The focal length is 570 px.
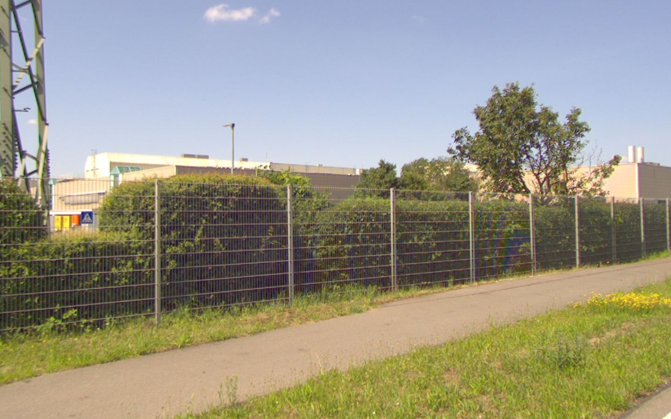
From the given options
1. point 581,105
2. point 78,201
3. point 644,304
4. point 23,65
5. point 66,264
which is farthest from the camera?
point 581,105

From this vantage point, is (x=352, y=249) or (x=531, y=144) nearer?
(x=352, y=249)

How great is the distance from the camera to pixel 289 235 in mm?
10347

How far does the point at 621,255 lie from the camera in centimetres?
1987

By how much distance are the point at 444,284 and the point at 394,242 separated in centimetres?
215

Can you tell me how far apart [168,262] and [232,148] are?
1366 centimetres

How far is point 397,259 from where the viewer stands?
1130 centimetres

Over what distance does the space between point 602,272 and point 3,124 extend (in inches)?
523

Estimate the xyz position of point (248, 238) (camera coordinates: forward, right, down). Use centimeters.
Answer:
(954, -149, 49)

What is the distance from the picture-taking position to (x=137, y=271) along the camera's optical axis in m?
8.34

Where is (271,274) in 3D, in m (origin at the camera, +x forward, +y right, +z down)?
(9.95, -1.14, 1.10)

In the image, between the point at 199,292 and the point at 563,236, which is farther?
the point at 563,236

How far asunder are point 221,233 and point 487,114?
11225mm

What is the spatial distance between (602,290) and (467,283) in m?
2.37

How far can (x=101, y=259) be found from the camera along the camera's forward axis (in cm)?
790

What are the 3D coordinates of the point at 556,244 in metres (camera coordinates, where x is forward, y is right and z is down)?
(16.41, 5.97, 0.92)

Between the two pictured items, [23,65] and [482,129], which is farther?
[482,129]

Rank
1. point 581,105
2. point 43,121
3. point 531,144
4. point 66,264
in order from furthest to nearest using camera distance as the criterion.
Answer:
point 531,144, point 581,105, point 43,121, point 66,264

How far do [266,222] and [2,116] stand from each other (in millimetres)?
4776

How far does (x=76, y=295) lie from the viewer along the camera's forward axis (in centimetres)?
768

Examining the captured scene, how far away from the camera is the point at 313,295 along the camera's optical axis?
961cm

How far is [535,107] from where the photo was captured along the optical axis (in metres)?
18.1

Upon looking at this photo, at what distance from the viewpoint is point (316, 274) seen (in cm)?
1073
